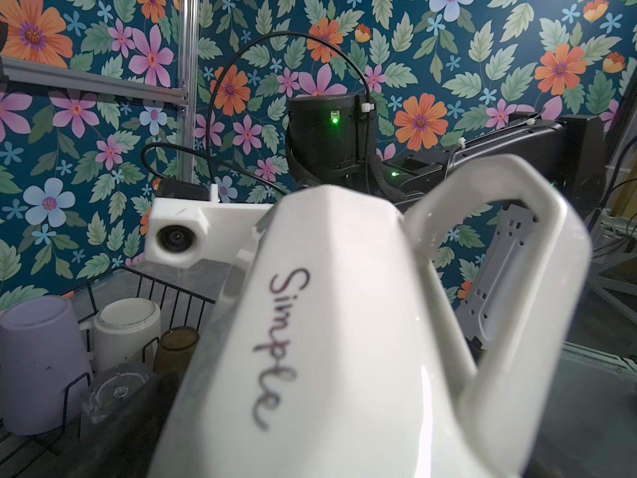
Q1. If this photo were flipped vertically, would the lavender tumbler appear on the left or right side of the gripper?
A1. Left

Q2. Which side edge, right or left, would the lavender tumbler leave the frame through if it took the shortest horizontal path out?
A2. Left

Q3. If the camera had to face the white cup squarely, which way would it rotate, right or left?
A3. Left

